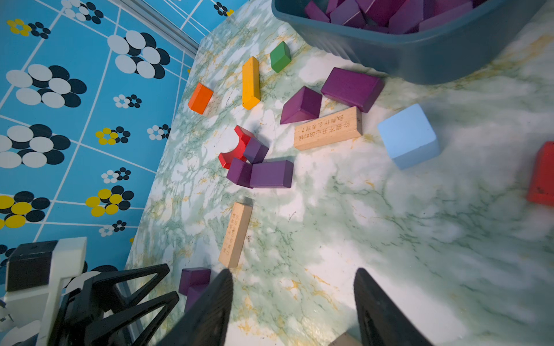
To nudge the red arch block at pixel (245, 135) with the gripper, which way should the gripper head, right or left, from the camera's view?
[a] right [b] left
[b]
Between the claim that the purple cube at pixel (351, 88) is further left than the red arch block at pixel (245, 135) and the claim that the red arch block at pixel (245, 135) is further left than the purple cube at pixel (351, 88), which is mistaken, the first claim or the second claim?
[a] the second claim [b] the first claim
[b]
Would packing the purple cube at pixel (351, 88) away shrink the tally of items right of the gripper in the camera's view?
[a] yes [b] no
[a]
